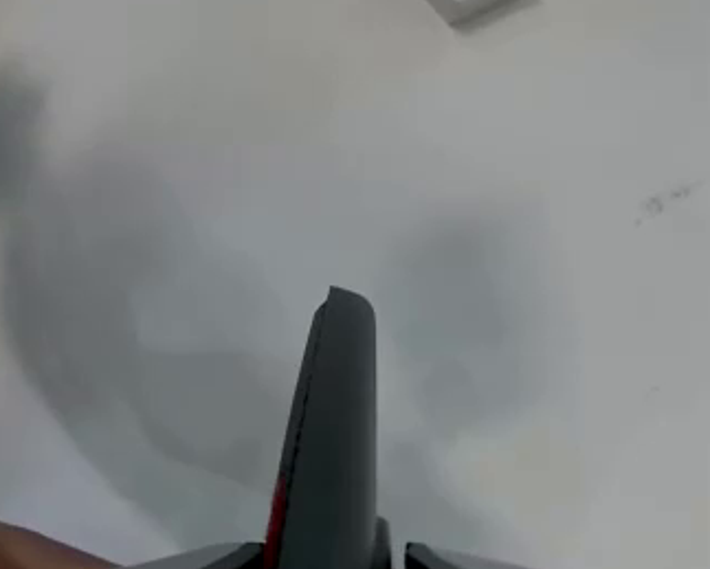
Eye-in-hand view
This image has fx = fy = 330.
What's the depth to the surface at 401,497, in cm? 35.9 cm from the camera.
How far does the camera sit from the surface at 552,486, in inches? Roughly 13.0 in from the viewpoint.
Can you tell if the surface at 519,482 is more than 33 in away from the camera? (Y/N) N
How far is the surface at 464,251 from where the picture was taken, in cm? It's 30.4 cm away.
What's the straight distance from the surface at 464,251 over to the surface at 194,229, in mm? Roughly 264 mm in a straight line.
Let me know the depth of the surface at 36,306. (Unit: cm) It's about 37.4 cm away.
